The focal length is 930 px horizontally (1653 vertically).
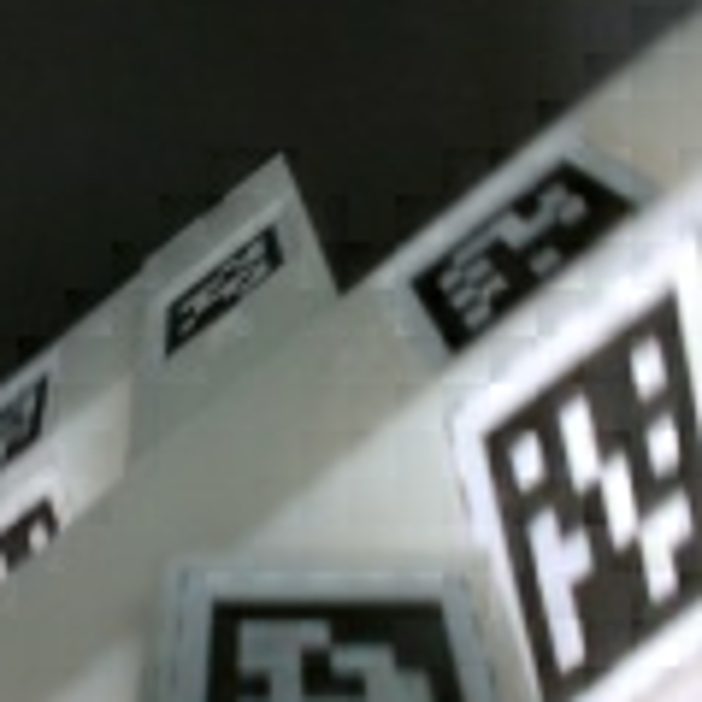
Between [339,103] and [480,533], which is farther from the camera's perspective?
[339,103]

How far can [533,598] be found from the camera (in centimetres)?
10.5

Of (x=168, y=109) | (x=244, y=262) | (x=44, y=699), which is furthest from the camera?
(x=168, y=109)

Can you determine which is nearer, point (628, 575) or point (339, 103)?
point (628, 575)

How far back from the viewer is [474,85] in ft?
0.63

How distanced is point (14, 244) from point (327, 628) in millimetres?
121

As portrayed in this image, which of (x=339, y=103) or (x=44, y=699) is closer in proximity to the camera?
(x=44, y=699)

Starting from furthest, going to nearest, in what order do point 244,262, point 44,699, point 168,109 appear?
1. point 168,109
2. point 244,262
3. point 44,699

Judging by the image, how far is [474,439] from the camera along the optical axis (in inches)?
3.98

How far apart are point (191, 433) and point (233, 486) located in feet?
0.04

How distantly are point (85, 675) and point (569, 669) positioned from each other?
5.3 centimetres

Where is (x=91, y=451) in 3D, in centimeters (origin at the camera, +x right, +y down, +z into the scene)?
(-4.4, 1.0, 15.6)

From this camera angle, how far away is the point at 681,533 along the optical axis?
0.11 m

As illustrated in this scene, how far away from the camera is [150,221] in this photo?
0.18m

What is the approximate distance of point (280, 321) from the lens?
5.44 inches

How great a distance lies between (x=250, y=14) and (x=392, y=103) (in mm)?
30

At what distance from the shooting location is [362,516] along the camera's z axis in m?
0.10

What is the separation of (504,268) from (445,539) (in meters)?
0.02

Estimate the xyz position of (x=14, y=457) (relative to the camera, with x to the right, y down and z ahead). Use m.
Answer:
(-0.058, 0.010, 0.157)

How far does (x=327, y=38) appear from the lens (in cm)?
18.5

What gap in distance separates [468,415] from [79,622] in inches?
1.78

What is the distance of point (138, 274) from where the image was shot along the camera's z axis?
18.2 centimetres

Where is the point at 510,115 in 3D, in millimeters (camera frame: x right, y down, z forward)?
(32, -27, 194)
